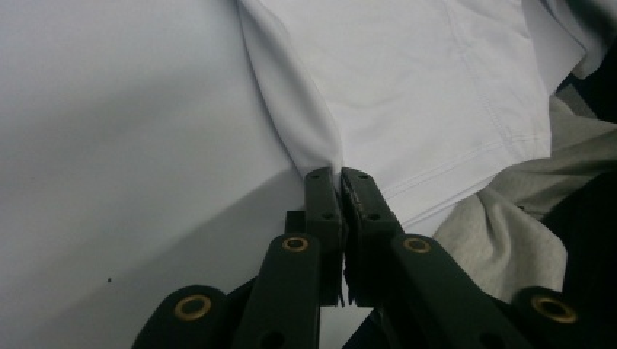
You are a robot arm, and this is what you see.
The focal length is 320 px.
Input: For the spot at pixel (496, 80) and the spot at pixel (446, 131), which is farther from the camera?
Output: the spot at pixel (496, 80)
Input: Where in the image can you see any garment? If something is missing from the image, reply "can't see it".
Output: (406, 80)
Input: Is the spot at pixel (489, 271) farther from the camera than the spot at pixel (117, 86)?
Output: yes
